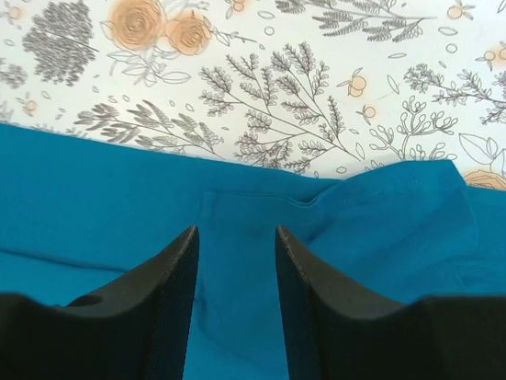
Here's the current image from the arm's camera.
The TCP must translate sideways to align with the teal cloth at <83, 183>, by 4.3 inches to the left.
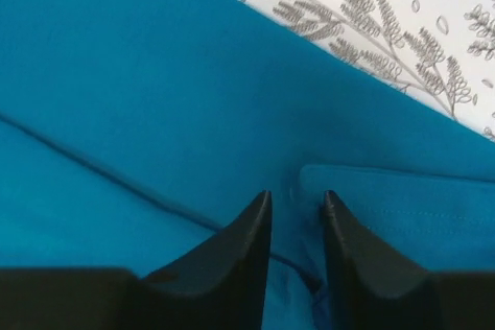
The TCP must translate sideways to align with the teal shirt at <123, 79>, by 2.8 inches to the left.
